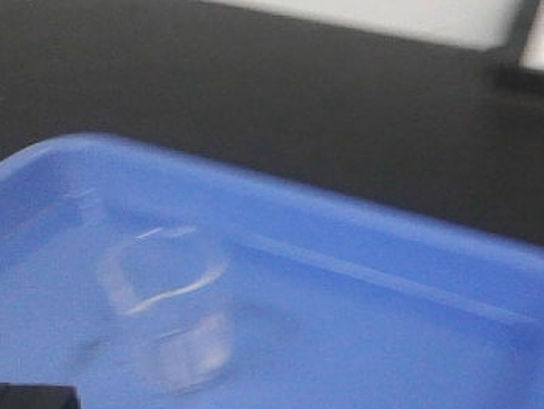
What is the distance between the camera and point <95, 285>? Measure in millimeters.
401 millimeters, roughly.
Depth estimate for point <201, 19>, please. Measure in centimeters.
74.4 centimeters, roughly.
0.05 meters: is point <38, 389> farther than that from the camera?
yes
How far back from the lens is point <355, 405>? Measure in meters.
Point <355, 405> sits about 0.326 meters away.
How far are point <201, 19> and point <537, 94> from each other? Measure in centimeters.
That's roughly 32.8 centimeters.
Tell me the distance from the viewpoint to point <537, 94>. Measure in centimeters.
Estimated at 57.7 centimeters.
